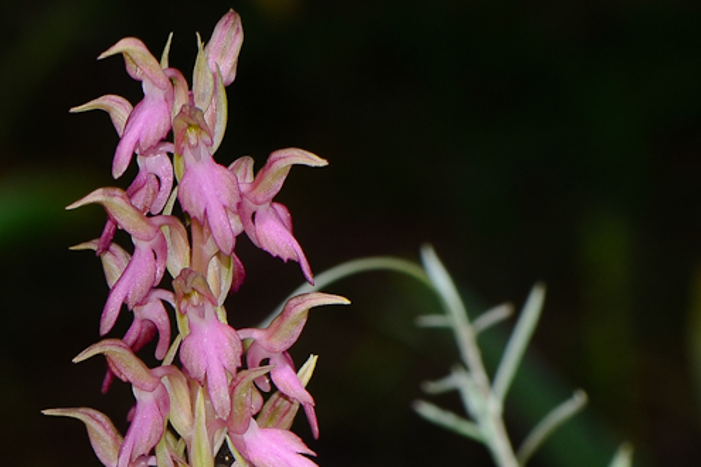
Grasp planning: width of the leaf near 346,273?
Close to 0.2 cm.

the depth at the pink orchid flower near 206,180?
Its depth is about 21.0 cm.

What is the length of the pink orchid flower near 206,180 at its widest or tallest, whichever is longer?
Approximately 1.6 cm.

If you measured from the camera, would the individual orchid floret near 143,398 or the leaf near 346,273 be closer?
It's the individual orchid floret.

